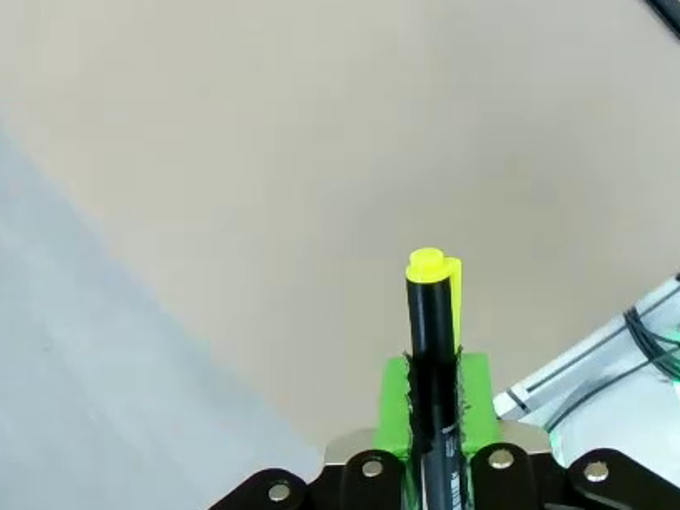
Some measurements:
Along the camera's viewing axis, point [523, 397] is 57.6 cm out.
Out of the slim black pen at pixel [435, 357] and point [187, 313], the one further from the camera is point [187, 313].
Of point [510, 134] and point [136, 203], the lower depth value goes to point [510, 134].
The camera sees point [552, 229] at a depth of 36.7 cm.
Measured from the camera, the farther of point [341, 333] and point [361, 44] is point [341, 333].
